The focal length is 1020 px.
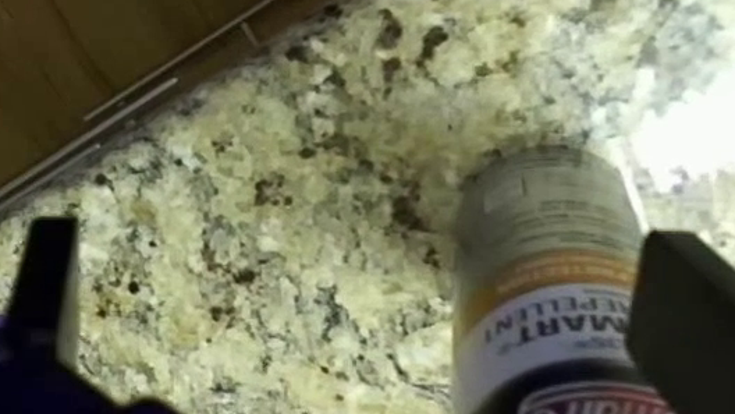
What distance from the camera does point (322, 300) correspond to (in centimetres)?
33.5

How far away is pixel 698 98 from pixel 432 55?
0.073m

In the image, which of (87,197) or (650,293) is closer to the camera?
(650,293)

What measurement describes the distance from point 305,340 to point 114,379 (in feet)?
0.232

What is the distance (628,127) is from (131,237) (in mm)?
157

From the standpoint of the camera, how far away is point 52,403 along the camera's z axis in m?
0.102

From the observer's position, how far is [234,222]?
329mm

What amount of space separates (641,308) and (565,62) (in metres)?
0.146

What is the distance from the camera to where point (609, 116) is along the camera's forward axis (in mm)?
308

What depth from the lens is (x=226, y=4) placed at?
1.179 metres

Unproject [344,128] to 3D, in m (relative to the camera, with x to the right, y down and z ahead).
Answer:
(-0.007, -0.024, 0.316)

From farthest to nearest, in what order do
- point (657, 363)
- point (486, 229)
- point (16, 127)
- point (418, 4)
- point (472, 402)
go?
1. point (16, 127)
2. point (418, 4)
3. point (486, 229)
4. point (472, 402)
5. point (657, 363)

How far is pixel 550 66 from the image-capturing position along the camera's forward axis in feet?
0.999

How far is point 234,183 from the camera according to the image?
32.5 cm

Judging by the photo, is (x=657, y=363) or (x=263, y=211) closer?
(x=657, y=363)

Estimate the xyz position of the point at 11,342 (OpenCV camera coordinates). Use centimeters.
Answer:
(-4.1, 1.6, 11.3)

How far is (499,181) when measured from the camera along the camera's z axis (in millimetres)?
297

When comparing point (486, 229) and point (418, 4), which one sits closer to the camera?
point (486, 229)

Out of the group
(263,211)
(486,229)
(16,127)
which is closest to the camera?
(486,229)

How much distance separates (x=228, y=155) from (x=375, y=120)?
47mm

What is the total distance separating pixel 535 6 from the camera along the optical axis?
0.983 ft

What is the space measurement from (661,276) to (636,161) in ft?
0.505

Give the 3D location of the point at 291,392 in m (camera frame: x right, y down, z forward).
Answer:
(-0.026, 0.062, 0.348)
